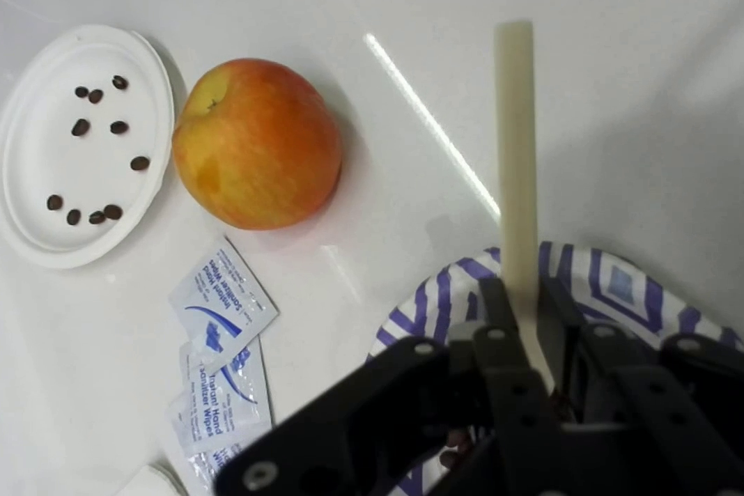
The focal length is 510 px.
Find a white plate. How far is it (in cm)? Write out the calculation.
Position in the image: (24, 159)
Endpoints: (54, 268), (108, 26)
Apparent size = √((108 - 54)² + (268 - 26)²) = 248 px
Real size ≈ 15.8 cm
Depth = focal length × real size / apparent size = 510 × 15.8 / 248 = 32.5 cm
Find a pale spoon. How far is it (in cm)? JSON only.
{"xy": [516, 125], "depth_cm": 14.7}
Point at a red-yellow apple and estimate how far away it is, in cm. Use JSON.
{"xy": [260, 146], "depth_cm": 21.3}
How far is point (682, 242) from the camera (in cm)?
20.5
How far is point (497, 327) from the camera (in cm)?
13.2
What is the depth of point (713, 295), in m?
0.198
